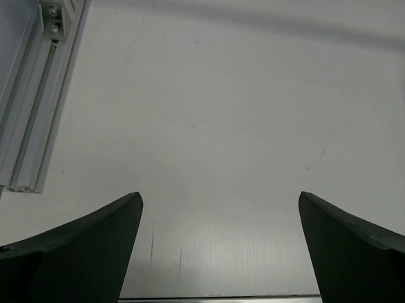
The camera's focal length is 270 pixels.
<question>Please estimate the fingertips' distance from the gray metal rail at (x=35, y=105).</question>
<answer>38.3 cm</answer>
